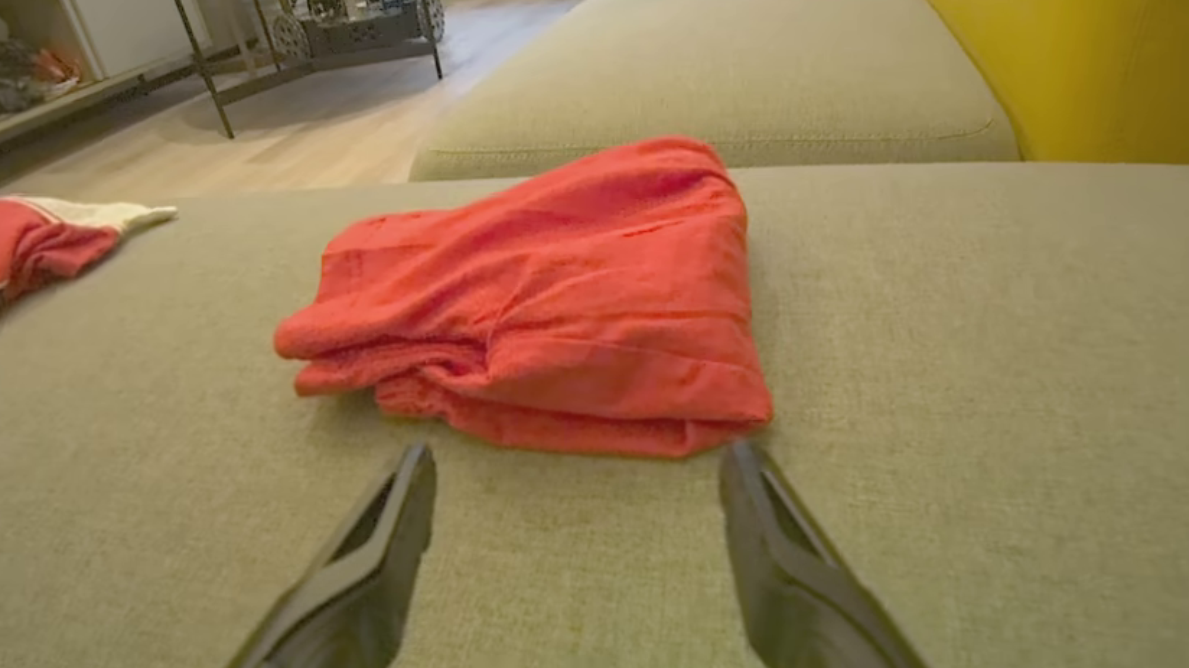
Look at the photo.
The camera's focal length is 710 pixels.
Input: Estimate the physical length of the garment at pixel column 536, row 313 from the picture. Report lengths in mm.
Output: about 169 millimetres
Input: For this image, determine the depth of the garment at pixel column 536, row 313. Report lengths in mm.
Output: about 221 millimetres
